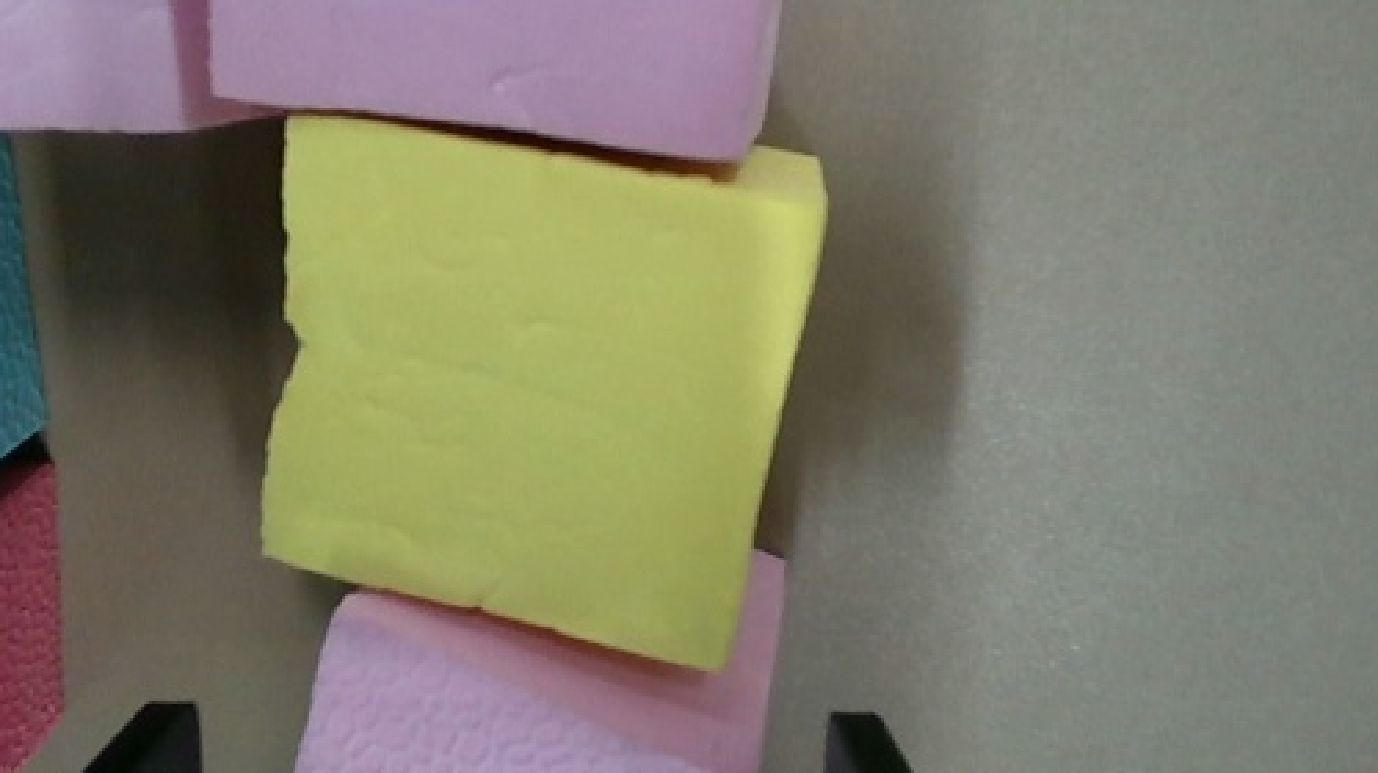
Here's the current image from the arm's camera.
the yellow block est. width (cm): 5.9
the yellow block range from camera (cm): 12.5
